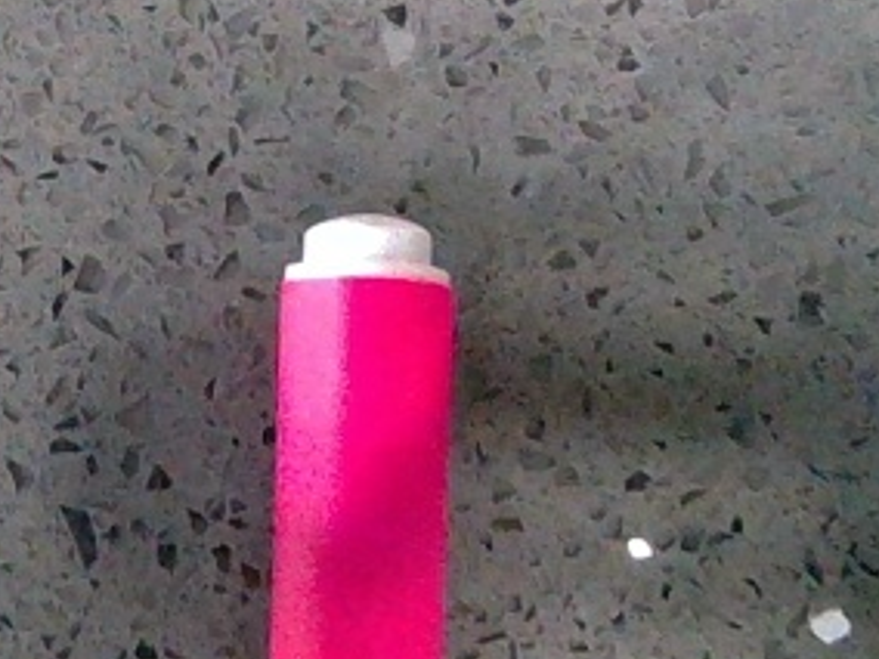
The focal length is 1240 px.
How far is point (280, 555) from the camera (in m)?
0.107
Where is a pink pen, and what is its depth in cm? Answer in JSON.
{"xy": [366, 301], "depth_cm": 10.3}
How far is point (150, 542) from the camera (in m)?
0.114
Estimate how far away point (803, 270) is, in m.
0.115
